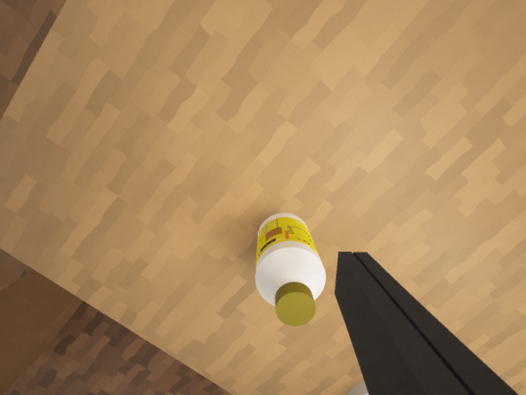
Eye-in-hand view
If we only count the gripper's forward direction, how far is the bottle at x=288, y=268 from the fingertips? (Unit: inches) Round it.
approximately 4 inches
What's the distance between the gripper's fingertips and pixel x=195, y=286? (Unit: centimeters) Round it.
approximately 28 centimeters
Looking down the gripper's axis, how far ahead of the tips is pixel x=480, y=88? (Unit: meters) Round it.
approximately 0.20 meters
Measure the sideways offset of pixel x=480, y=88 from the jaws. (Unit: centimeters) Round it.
19 centimeters to the right
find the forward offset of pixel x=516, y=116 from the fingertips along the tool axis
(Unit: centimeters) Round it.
approximately 20 centimeters
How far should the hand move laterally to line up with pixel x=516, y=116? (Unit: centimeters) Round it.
24 centimeters to the right
